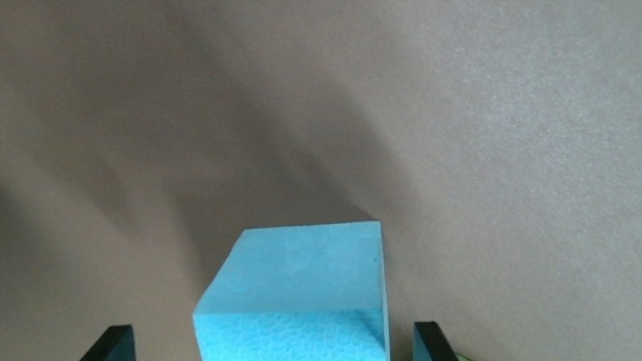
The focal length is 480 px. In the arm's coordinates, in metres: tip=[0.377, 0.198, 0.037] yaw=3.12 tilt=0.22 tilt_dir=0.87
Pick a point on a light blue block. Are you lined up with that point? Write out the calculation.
Light blue block: pixel (298, 333)
Going straight down, the gripper lands at: (276, 329)
Offset right in the image ≈ 0.011 m
Offset up in the image ≈ 0.014 m
Image right, in the arm's axes = (cos(yaw), sin(yaw)) = (cos(3.12), sin(3.12)) = (-1.000, 0.022)
Image up, in the arm's axes = (-sin(yaw), cos(yaw)) = (-0.022, -1.000)
Move = offset right · image right + offset up · image up = 0.011 · (-1.000, 0.022) + 0.014 · (-0.022, -1.000) = (-0.011, -0.014) m
New position = tip + move = (0.377, 0.198) + (-0.011, -0.014) = (0.366, 0.184) m
Distance to move = √((-0.011)² + (-0.014)²) = 0.018 m
Lined up (within 0.02 m)? 0.018 < 0.02, so yes
